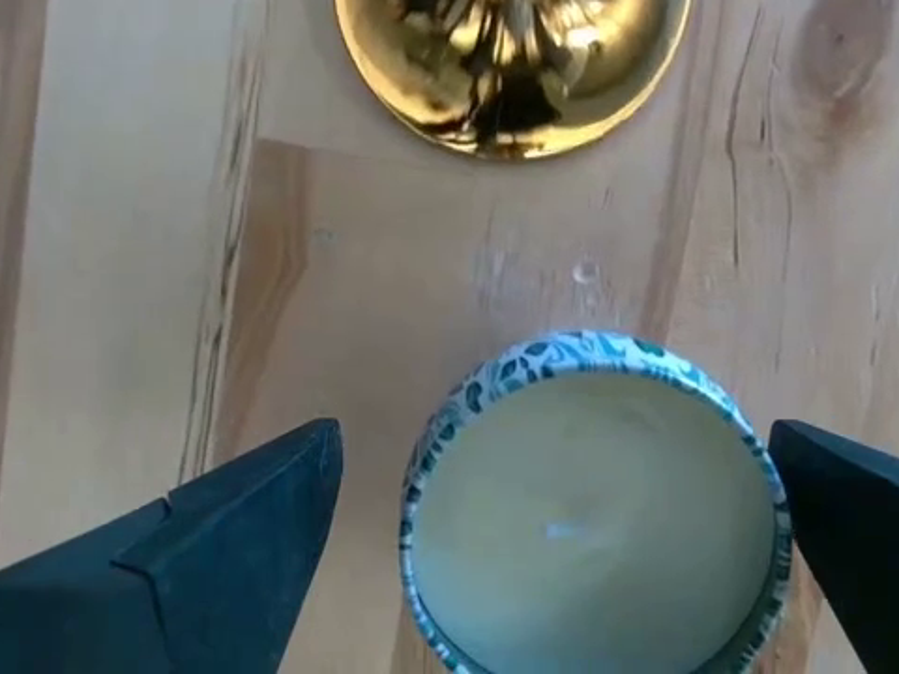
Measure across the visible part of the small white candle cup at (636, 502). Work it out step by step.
True size: about 5.8 cm
Opposite edges: (403, 502), (785, 502)
Size in pixels = 785 - 403 = 382 px
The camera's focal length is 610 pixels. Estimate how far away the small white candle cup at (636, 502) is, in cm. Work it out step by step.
Depth = focal length * true size / size in pixels = 610 * 5.8 / 382 = 9.3 cm
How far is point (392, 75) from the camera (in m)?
0.115
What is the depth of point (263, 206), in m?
0.123
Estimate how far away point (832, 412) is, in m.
0.126
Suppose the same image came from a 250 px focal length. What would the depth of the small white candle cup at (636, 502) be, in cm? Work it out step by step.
Depth = focal length * true size / size in pixels = 250 * 5.8 / 382 = 3.8 cm
